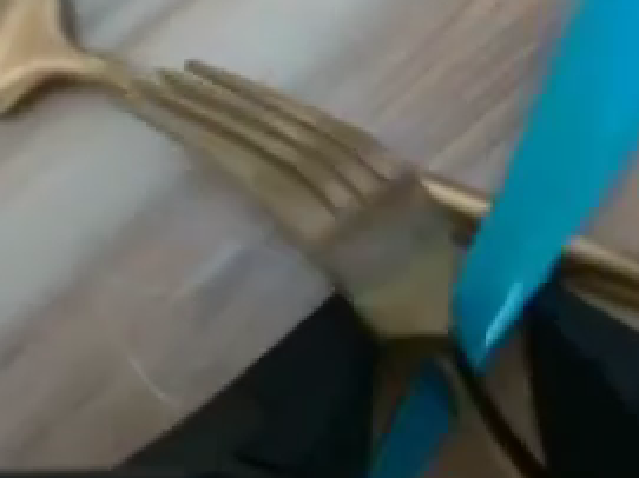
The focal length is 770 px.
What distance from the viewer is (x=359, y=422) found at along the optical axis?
0.279 feet

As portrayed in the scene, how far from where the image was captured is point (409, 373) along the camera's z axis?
0.337 ft

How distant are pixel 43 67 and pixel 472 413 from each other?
80 millimetres

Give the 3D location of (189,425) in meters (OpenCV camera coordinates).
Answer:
(-0.011, 0.016, 0.068)

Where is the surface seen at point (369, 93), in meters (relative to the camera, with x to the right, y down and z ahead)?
(0.008, -0.022, 0.115)

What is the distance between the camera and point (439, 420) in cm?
10.3

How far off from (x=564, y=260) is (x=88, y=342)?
0.225 feet

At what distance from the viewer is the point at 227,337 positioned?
4.37 inches

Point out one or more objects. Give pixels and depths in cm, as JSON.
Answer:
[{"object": "blue fork", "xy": [548, 161], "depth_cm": 10.2}]

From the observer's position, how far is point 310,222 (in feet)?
0.346

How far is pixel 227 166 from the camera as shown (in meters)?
0.110

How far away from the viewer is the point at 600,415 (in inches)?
3.04

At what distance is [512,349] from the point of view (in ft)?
0.346

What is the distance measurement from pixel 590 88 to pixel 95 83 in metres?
0.073

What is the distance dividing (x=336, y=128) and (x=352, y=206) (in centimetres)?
1.3
